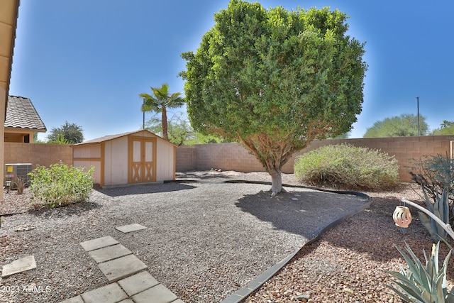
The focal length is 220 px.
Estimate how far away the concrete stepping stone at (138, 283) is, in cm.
212.7
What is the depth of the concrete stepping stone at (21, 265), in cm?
235.2
